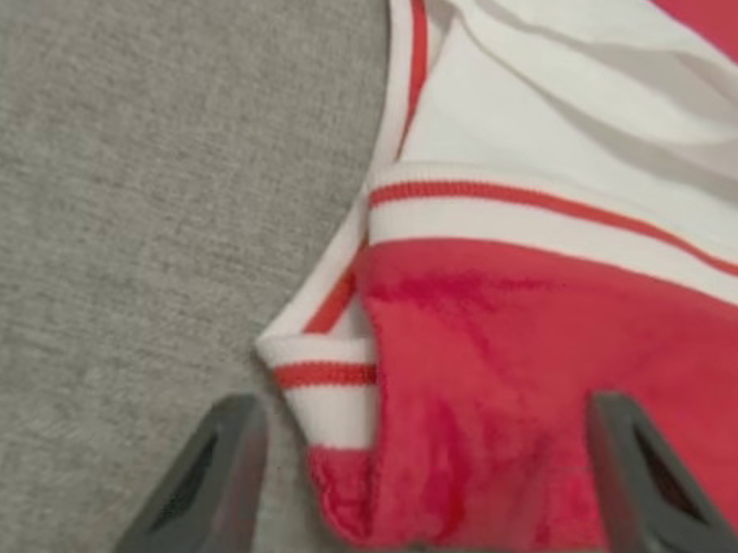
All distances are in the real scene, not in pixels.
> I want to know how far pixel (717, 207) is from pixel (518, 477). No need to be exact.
roughly 0.08 m
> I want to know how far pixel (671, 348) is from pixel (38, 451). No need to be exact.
roughly 0.10 m
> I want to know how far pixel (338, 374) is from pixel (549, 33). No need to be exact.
roughly 0.09 m
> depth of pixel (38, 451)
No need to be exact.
roughly 0.10 m
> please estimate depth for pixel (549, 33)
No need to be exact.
roughly 0.17 m
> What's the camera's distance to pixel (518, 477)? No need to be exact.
roughly 0.12 m
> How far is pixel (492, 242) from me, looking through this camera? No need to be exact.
roughly 0.13 m
